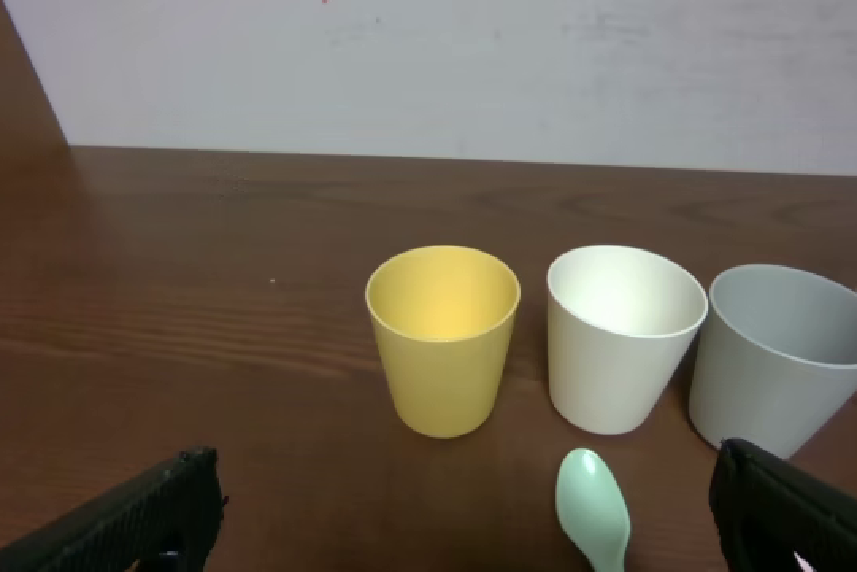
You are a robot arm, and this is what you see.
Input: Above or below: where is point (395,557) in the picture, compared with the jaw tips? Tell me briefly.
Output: In the picture, point (395,557) is below the jaw tips.
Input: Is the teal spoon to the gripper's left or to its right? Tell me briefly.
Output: Easy: right.
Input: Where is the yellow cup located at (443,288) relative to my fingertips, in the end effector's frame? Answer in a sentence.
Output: It's 0.007 meters to the left, 0.057 meters down and 0.192 meters forward in the gripper's frame.
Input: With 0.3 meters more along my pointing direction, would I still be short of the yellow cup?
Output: no
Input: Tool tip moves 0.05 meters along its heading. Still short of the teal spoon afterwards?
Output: yes
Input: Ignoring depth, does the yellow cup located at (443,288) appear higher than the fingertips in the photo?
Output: Yes.
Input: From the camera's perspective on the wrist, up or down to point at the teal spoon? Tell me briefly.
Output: Nudge it down.
